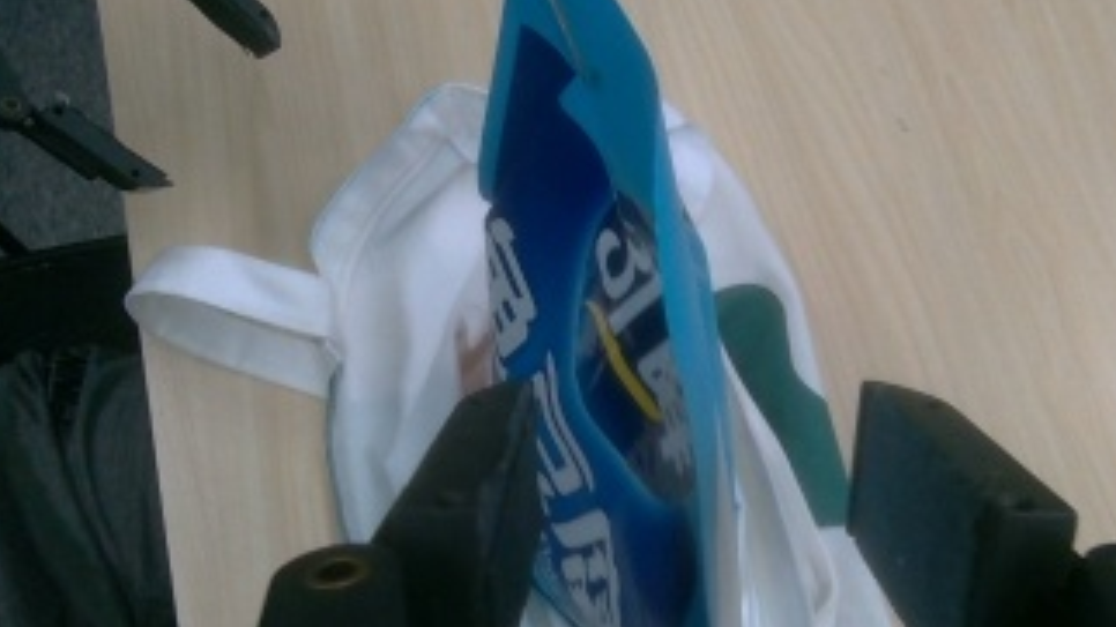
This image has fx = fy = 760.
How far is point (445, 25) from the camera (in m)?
0.392
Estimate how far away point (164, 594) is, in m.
0.398
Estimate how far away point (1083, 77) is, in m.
0.422
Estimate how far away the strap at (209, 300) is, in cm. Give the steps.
Physical size ≈ 7.4 cm
Edge pixels: (141, 277), (328, 340)
Apparent size = √((328 - 141)² + (340 - 277)²) = 197 px
Depth = focal length · physical size / apparent size = 760 · 7.4 / 197 = 28.5 cm
